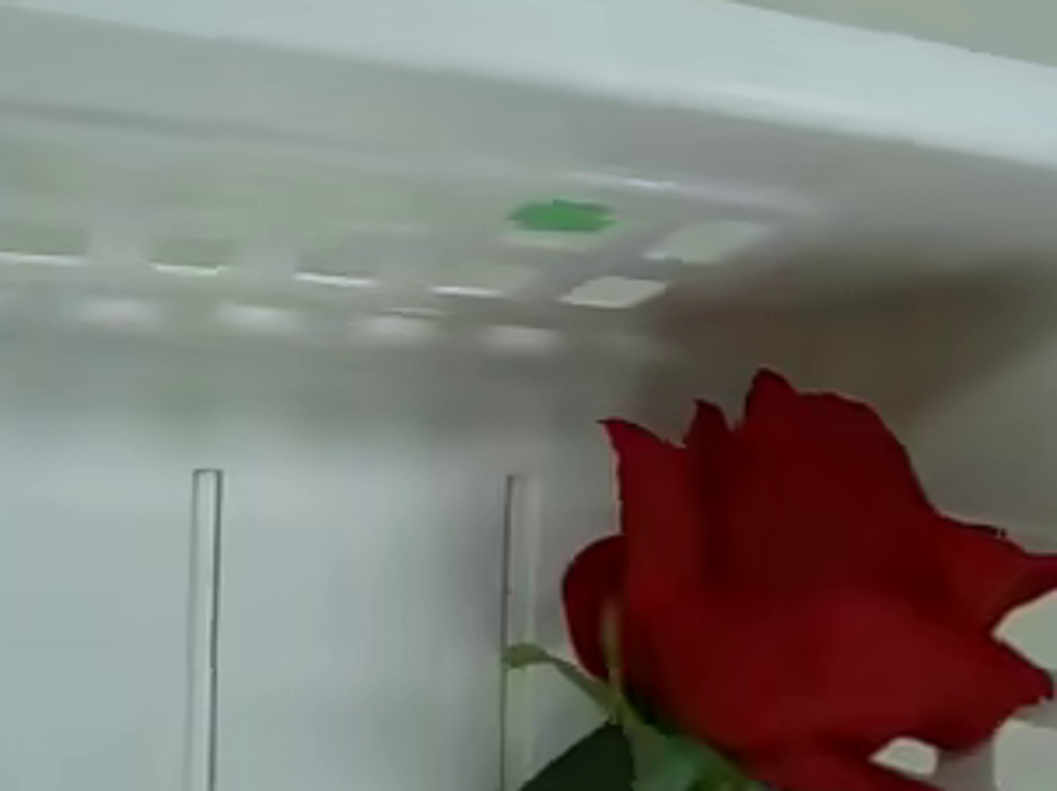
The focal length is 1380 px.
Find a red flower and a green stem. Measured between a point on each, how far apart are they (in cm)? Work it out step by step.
Red flower: at (799, 596), depth ≈ 21.2 cm
Green stem: at (677, 768), depth ≈ 23.1 cm
Gap across the image ≈ 3.5 cm
Depth gap = 23.1 - 21.2 = 1.9 cm
Straight-line distance = √(gap across the image² + depth gap²) = √(3.5² + 1.9²) = 4.0 cm
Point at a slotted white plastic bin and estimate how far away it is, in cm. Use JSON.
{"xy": [169, 439], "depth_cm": 24.9}
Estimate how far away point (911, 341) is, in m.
0.27
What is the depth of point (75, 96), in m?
0.16
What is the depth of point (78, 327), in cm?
24.3
